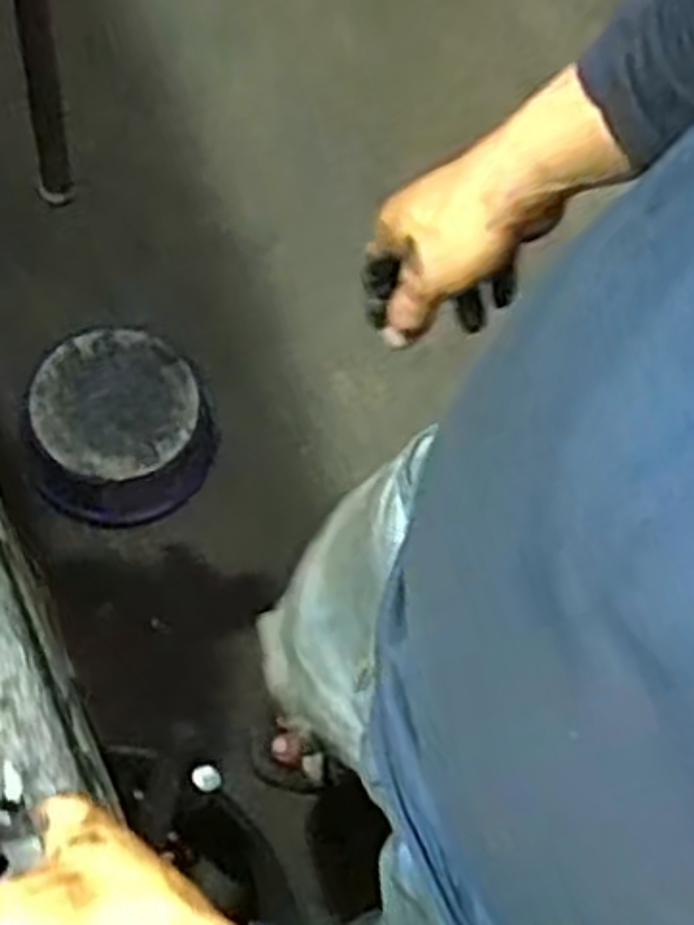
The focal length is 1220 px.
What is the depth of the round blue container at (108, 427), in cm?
139.2
